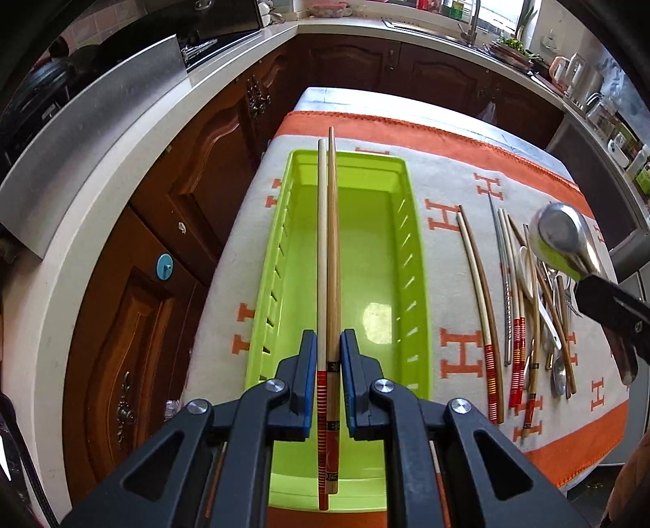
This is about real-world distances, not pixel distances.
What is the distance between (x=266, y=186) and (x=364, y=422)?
0.846 ft

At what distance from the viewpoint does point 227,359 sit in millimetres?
186

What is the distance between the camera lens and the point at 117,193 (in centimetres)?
17.1

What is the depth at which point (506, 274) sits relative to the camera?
218 millimetres

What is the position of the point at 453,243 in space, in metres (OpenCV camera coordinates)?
(0.136, -0.034, 0.236)

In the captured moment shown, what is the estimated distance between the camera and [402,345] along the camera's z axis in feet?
0.61

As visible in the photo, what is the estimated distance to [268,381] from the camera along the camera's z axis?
0.08m

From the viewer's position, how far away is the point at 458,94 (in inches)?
25.08

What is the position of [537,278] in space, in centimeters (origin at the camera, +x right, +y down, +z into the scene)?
(24.7, 0.3, 21.1)

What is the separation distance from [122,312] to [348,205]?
0.29 meters

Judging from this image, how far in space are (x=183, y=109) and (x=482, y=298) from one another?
1.328 ft

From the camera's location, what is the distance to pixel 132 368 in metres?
0.24

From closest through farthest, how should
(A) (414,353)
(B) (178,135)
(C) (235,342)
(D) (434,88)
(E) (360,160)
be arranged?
(A) (414,353) → (C) (235,342) → (E) (360,160) → (B) (178,135) → (D) (434,88)

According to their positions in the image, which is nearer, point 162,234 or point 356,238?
point 356,238

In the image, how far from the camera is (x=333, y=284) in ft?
0.44

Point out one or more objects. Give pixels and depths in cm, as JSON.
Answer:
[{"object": "orange-bordered cloth", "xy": [447, 349], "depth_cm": 19.0}, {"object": "lime green tray", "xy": [410, 260], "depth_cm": 19.4}]

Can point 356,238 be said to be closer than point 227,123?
Yes

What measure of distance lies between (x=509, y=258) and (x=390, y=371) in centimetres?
19.1
